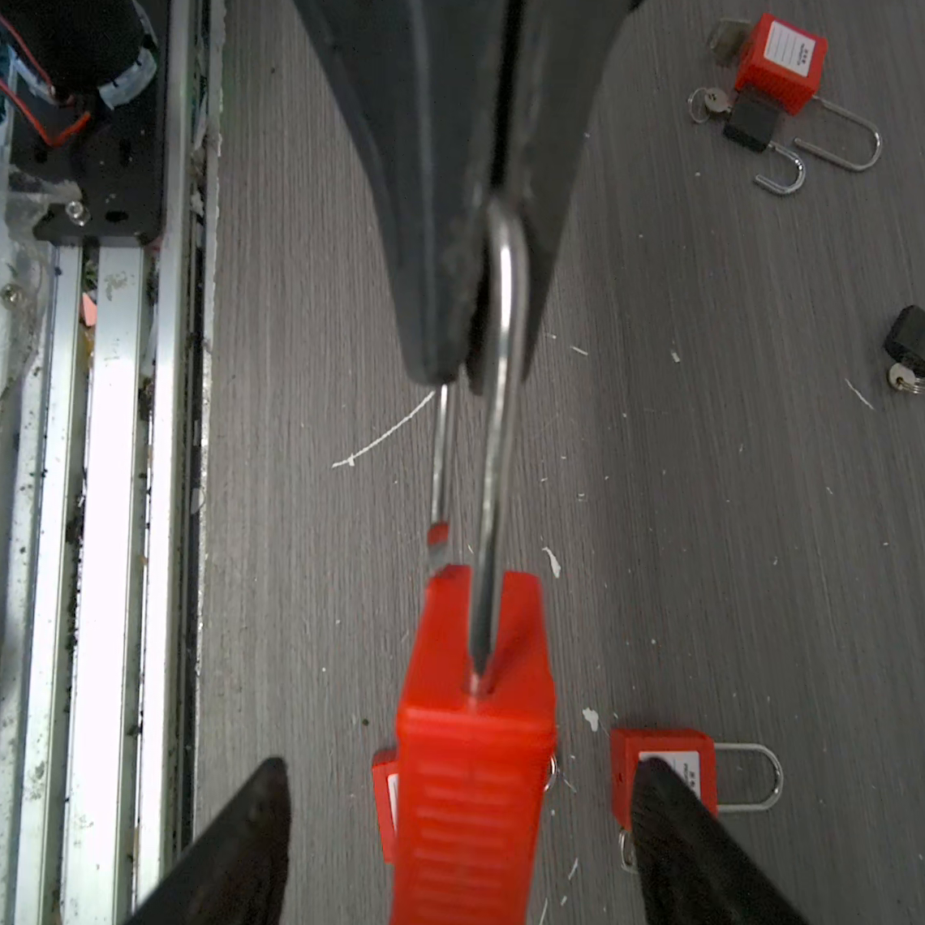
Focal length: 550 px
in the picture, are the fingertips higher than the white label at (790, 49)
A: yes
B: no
B
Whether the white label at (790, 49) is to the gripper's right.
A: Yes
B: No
A
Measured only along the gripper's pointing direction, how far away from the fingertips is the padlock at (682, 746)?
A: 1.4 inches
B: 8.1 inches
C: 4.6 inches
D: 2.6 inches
C
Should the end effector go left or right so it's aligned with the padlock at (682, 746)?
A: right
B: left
A
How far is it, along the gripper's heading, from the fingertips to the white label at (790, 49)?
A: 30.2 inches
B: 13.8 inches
B
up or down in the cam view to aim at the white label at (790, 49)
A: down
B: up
B
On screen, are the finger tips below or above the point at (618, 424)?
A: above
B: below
B
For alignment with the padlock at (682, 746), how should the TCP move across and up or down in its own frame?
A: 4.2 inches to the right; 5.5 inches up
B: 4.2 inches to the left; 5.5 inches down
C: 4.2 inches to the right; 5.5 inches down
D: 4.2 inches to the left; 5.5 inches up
C
